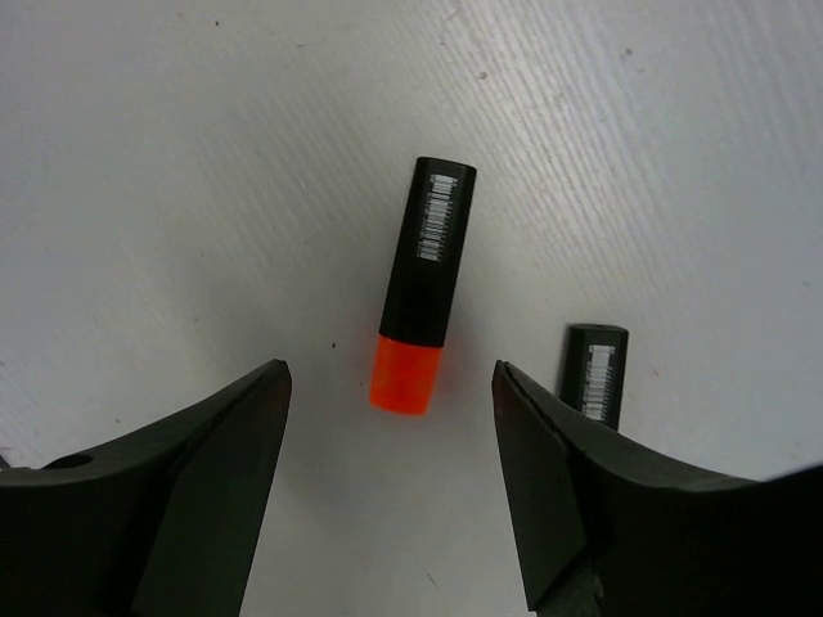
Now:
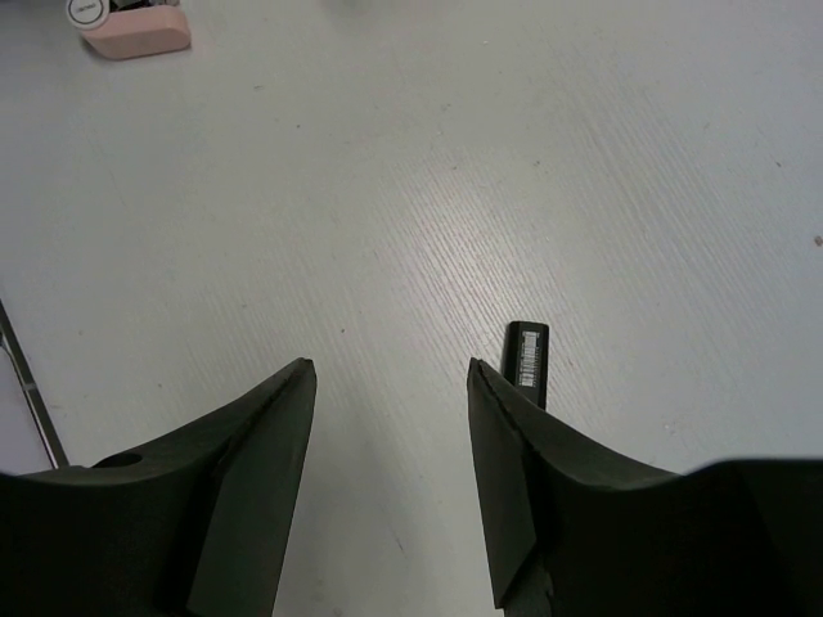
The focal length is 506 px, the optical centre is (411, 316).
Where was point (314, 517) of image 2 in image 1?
[328, 554]
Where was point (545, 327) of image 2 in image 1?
[623, 335]
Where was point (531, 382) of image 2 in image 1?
[599, 412]
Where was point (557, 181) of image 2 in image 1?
[659, 86]
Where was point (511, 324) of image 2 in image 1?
[571, 328]
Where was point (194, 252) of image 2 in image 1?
[111, 249]
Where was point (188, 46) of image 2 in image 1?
out of view
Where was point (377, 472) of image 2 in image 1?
[397, 508]
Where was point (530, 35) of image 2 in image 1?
out of view
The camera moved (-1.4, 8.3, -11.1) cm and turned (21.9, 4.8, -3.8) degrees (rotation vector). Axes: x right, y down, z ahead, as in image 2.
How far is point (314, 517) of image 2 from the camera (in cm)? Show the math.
Match in image 1: (328, 554)
Lens distortion: small
Without the rotation = (328, 554) rotated by (-21.9, -4.8, 3.8) degrees = (219, 860)
Shift in y = 860 - 517 = 343 px
Pixels from centre = 860 - 316 = 544 px
Depth = (focal length * move down - pixels from centre * move ahead) / shift = (506 * 8.3 - 544 * (-11.1)) / 343 = (4199.8 - (-6038.4)) / 343 = 10238.2 / 343 = 29.8 cm
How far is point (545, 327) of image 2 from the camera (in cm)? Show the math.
Match in image 1: (623, 335)
Lens distortion: small
Without the rotation = (623, 335) rotated by (-21.9, -4.8, 3.8) degrees = (584, 552)
Shift in y = 552 - 327 = 225 px
Pixels from centre = 552 - 316 = 236 px
Depth = (focal length * move down - pixels from centre * move ahead) / shift = (506 * 8.3 - 236 * (-11.1)) / 225 = (4199.8 - (-2619.6)) / 225 = 6819.4 / 225 = 30.3 cm
